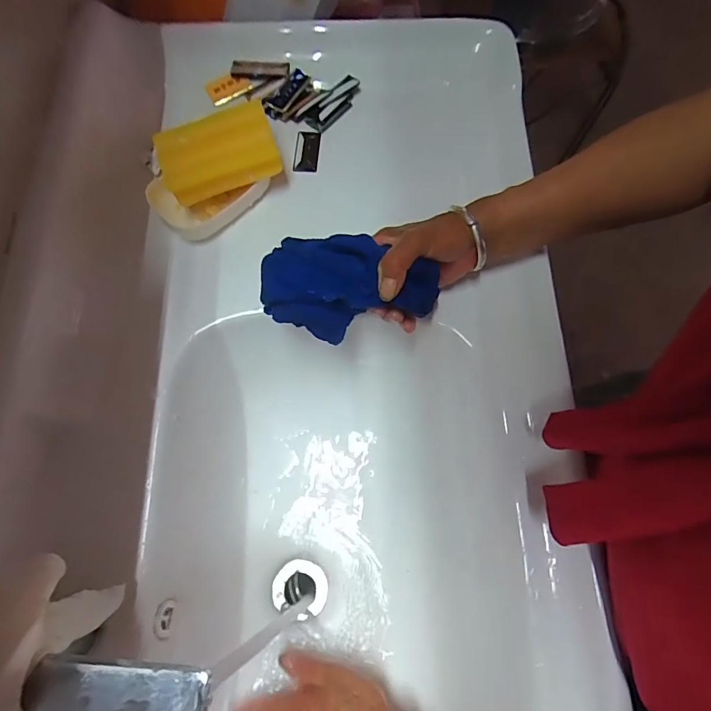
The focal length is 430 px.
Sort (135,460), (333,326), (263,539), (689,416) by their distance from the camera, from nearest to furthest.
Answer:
(689,416)
(333,326)
(135,460)
(263,539)

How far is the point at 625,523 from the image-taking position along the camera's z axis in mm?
232

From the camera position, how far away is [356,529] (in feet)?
1.559

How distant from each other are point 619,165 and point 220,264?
0.360 metres

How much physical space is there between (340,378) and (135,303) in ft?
0.730

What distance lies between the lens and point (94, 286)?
0.414 m

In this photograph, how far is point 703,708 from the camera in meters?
0.202

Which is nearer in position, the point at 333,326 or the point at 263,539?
the point at 333,326

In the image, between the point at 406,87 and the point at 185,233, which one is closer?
the point at 185,233

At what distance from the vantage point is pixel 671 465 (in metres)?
0.210

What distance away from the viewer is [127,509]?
1.308 feet

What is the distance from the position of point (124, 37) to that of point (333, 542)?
597 mm

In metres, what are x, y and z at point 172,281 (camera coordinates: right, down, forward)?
(-0.178, -0.072, 0.416)

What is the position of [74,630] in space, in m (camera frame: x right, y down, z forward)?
(-0.178, 0.174, 0.271)

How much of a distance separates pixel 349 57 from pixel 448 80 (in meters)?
0.117

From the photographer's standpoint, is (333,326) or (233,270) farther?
(233,270)

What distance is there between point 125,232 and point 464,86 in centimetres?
41.9

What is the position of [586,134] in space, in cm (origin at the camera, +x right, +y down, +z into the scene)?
(70.5, -67.5, 130.7)

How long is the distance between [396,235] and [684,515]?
0.273 m

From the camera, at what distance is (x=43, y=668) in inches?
8.63

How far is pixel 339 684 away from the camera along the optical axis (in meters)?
0.384

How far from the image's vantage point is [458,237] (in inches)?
13.85

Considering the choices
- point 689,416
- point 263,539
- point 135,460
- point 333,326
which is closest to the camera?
point 689,416
